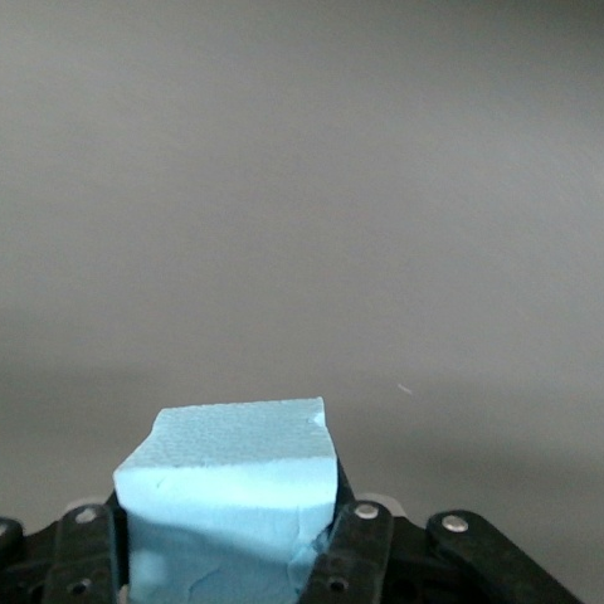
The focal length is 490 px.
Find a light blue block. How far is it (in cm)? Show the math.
Location: (227, 490)
Opposite edges: (127, 511), (334, 499)
Size in pixels = √((334 - 127)² + (511 - 499)²) = 207 px
Real size ≈ 5.0 cm
Distance from the camera = focal length × real size / size in pixels = 490 × 5.0 / 207 = 11.8 cm
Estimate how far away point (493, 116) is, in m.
0.367
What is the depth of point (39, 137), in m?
0.365
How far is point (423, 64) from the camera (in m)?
0.361
